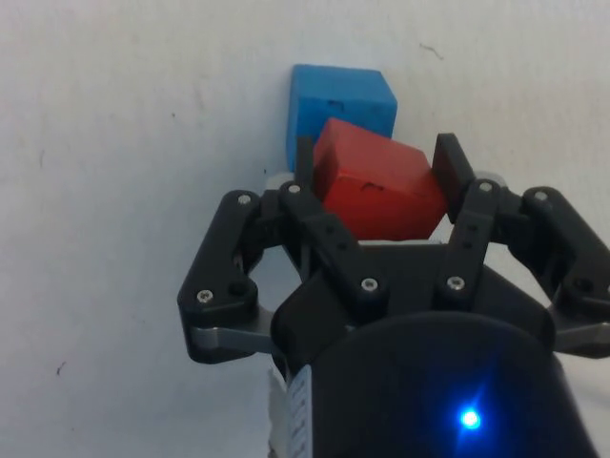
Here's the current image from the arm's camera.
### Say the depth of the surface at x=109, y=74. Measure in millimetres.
It's roughly 313 mm from the lens.

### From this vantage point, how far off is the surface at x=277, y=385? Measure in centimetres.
45.2 cm or so.

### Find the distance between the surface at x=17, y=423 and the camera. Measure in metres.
Around 0.461 m.

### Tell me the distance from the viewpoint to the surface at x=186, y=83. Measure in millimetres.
The surface at x=186, y=83 sits about 319 mm away.

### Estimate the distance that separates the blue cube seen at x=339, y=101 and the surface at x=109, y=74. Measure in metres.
The distance is about 0.129 m.

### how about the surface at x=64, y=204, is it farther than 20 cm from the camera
Yes

